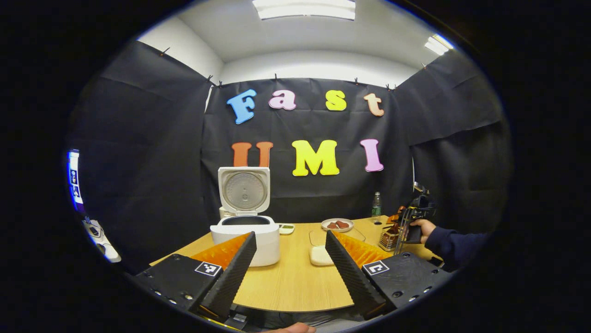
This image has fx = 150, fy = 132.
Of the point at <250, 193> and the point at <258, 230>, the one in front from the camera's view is the point at <258, 230>.
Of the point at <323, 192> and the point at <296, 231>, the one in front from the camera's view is the point at <296, 231>.
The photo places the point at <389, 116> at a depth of 107 cm.
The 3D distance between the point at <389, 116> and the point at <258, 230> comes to 140 cm.
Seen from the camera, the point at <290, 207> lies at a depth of 101 cm.
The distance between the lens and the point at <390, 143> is 106 cm.
